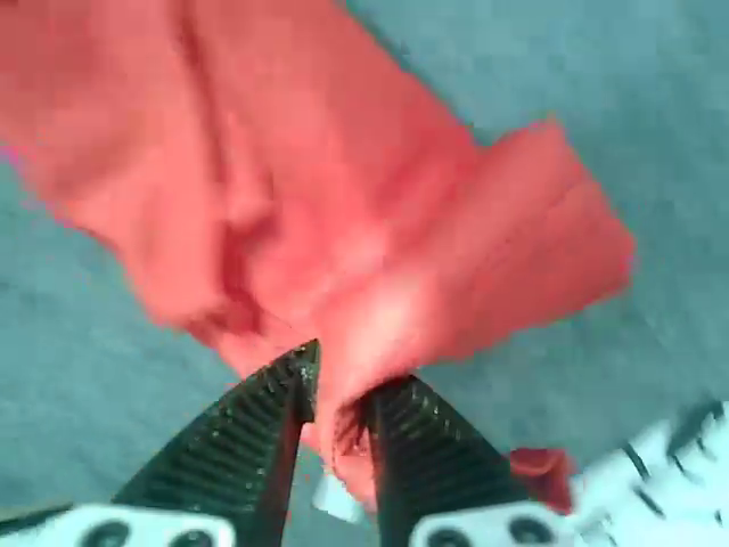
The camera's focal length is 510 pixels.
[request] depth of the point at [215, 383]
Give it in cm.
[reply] 23.8 centimetres
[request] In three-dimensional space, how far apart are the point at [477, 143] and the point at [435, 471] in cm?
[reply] 14.9 centimetres
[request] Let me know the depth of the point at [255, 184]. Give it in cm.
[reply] 19.4 centimetres
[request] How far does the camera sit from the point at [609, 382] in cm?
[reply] 25.0 centimetres
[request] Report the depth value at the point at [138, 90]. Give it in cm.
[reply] 18.3 centimetres
